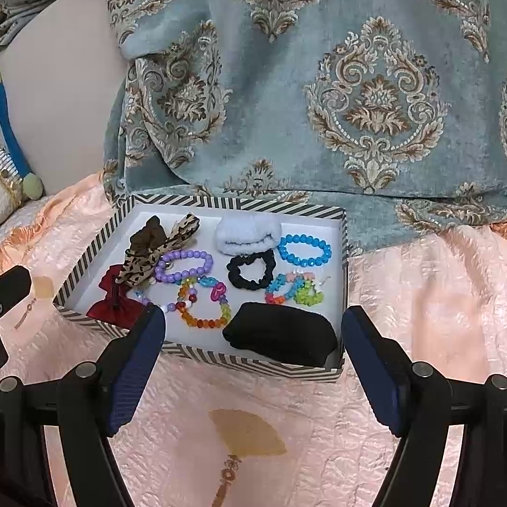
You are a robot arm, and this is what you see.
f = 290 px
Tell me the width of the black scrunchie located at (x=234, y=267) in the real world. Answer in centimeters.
Looks like 5.6 cm.
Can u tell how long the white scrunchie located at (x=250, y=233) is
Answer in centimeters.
8.2 cm end to end.
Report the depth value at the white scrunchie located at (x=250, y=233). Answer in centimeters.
Somewhere near 35.9 cm.
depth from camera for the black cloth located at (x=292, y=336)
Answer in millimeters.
I'd say 248 mm.
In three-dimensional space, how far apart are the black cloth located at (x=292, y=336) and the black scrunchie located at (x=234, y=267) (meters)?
Around 0.127 m, point to point.
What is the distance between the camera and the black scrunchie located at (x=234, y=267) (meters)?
0.350 m from the camera.
